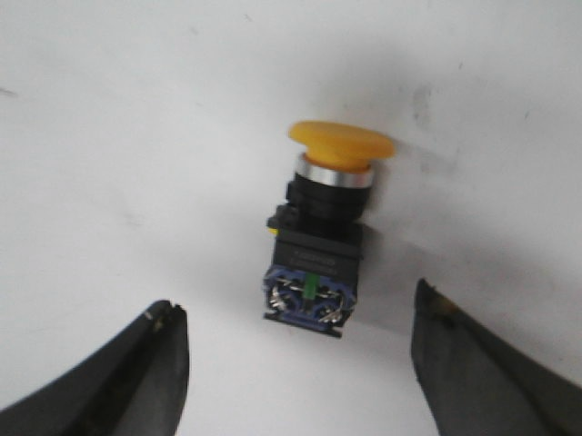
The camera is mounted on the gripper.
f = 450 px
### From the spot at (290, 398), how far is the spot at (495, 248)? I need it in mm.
Around 111 mm.

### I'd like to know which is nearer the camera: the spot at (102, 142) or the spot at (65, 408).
The spot at (65, 408).

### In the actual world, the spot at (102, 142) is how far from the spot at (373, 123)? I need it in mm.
Around 111 mm.

